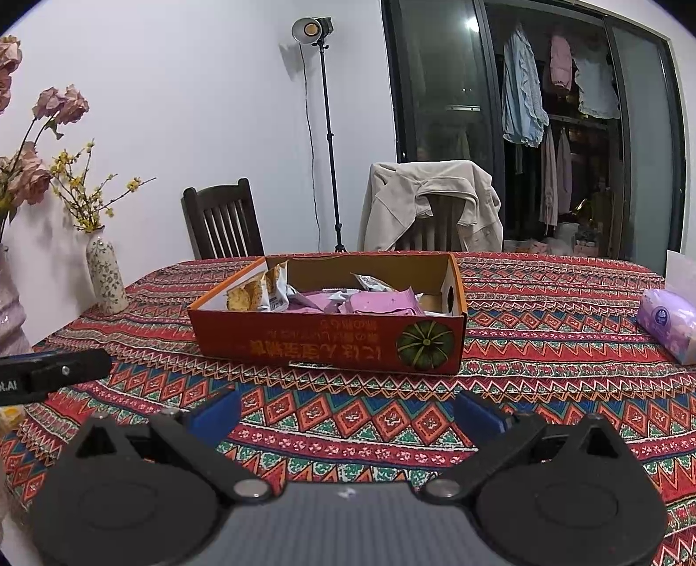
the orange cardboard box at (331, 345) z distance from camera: 13.3 in
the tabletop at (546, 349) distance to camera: 13.4 in
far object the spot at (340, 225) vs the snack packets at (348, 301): the spot at (340, 225)
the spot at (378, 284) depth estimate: 19.0 in
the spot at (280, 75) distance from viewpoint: 60.8 in
